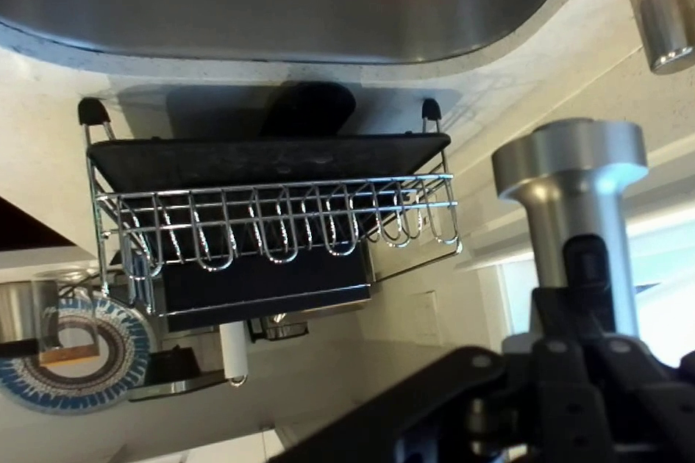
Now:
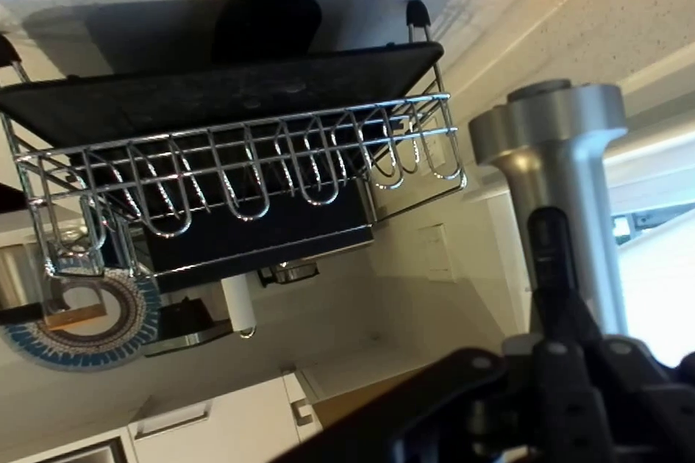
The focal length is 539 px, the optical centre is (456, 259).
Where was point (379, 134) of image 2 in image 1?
[390, 202]
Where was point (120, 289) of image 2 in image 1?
[111, 333]
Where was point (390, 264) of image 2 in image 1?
[379, 328]
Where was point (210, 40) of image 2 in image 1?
[259, 116]
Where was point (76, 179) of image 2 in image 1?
[133, 219]
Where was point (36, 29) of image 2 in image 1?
[126, 98]
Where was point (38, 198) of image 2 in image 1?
[106, 231]
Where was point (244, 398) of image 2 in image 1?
[221, 451]
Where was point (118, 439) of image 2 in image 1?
out of view
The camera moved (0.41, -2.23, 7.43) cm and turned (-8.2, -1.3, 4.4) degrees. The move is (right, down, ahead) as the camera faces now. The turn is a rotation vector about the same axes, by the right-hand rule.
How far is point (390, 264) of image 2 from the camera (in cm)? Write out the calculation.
In image 1: (379, 328)
Lens distortion: small
Without the rotation = (379, 328) rotated by (8.2, 1.3, -4.4) degrees = (395, 256)
Shift in y = 256 − 264 = -8 px, too small to triangulate
Depth ≈ 136.6 cm
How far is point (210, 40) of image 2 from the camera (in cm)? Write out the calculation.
In image 1: (259, 116)
Lens distortion: small
Without the rotation = (259, 116) rotated by (8.2, 1.3, -4.4) degrees = (250, 47)
Shift in x = 250 − 210 = 40 px
Pixels from centre = 250 − 456 = -206 px
Depth = (focal length × move right − pixels from centre × move ahead) / shift = (539 × 0.41 − (-206) × 7.43) / 40 = (220.99 − (-1530.58)) / 40 = 1751.57 / 40 = 43.8 cm
